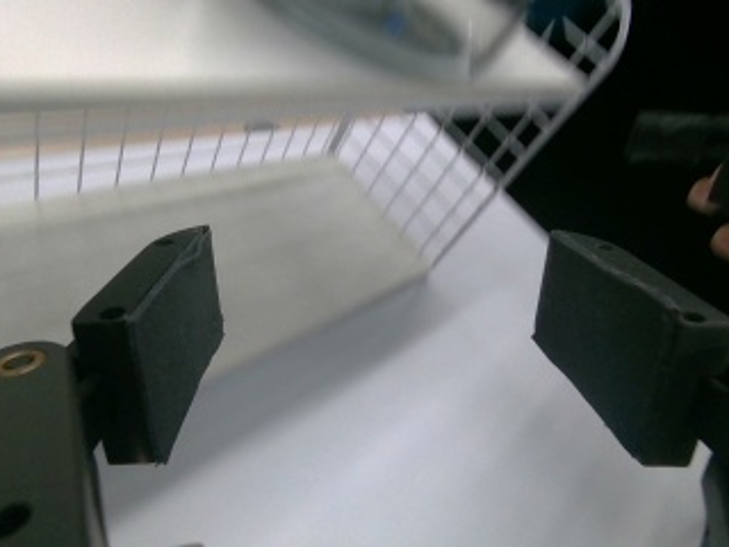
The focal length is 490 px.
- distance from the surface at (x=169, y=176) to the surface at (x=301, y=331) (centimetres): 16.4
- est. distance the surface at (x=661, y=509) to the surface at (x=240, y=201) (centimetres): 44.9
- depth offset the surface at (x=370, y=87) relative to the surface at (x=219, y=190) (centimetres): -16.9
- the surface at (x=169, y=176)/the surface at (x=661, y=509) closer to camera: surface at (x=169, y=176)
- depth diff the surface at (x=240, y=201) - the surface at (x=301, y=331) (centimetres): 5.9
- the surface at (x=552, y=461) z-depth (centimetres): 40.5
